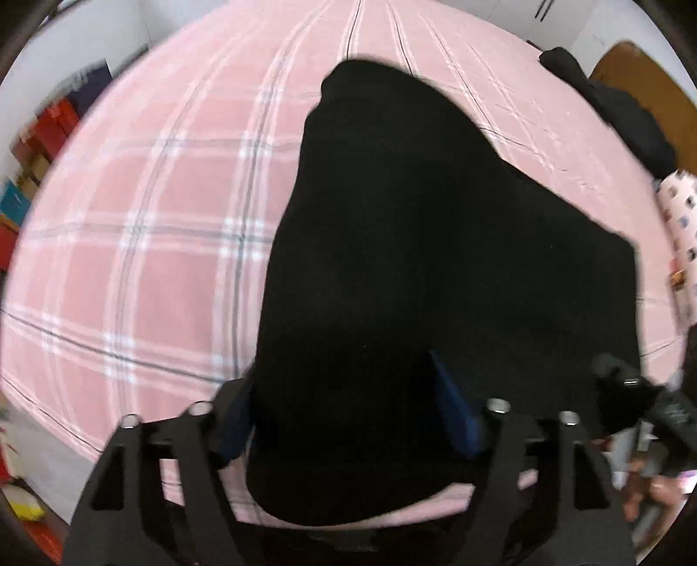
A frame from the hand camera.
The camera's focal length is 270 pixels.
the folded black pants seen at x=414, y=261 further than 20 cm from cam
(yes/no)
no
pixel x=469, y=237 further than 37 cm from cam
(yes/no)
no
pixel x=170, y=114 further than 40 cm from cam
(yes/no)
no
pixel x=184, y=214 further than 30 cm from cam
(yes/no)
no
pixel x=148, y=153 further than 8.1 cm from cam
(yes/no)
yes
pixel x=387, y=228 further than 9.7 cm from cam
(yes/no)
yes
